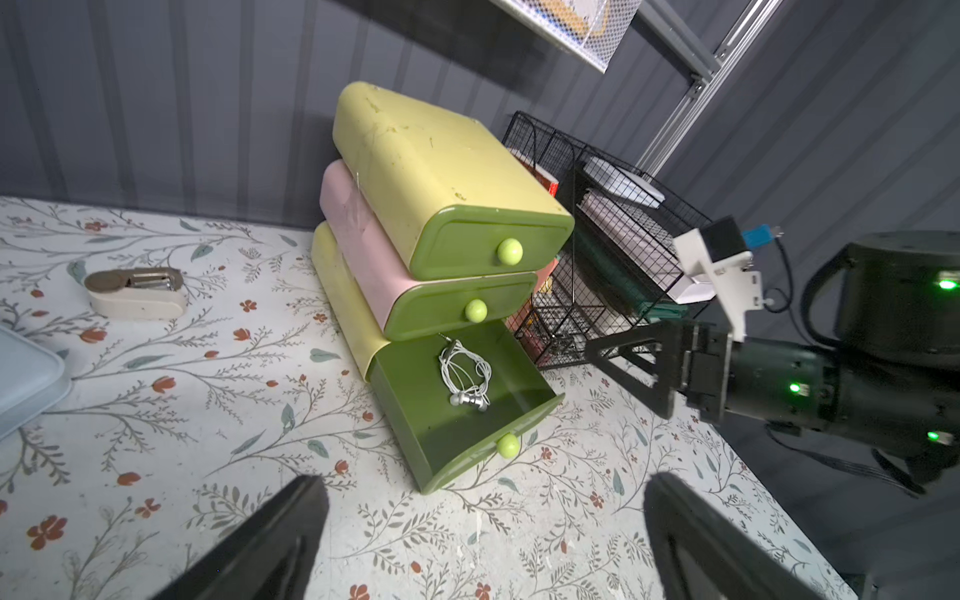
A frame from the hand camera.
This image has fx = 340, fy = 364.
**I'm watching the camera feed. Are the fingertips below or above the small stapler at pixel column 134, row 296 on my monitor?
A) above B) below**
B) below

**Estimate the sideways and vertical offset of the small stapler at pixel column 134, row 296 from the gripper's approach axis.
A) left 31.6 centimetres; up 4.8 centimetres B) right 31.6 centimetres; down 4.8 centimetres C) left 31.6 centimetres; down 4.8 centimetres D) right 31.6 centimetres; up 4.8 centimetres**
C) left 31.6 centimetres; down 4.8 centimetres

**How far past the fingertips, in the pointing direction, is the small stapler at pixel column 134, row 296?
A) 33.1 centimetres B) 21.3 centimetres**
B) 21.3 centimetres

